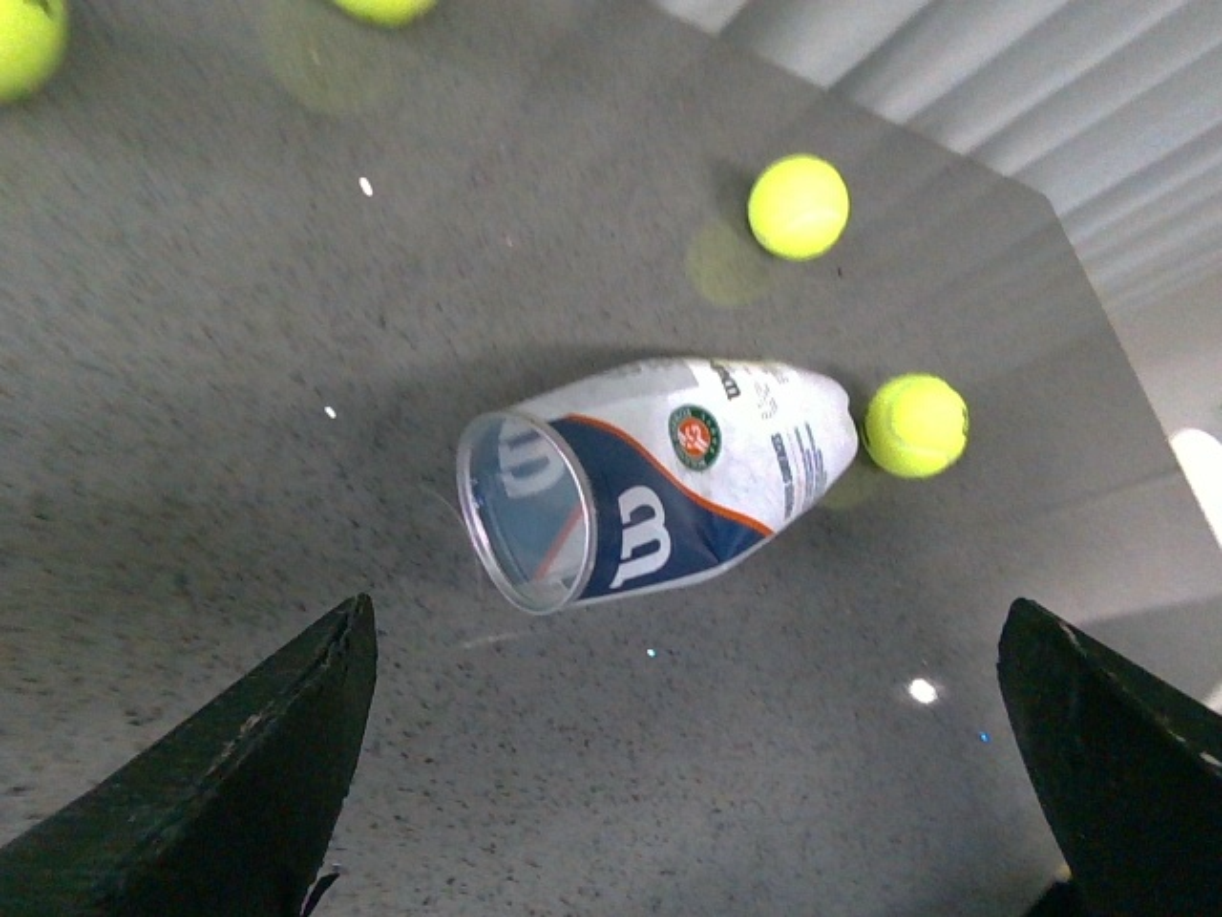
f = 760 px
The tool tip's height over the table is 19.1 cm.
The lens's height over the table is 26.6 cm.
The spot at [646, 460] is 7.5 cm above the table.
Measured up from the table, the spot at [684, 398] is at 7.8 cm.
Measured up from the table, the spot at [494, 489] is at 2.4 cm.
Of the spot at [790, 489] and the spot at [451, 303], the spot at [790, 489] is higher.
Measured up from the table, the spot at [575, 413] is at 6.8 cm.
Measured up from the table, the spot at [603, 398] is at 7.0 cm.
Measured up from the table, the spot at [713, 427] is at 7.9 cm.
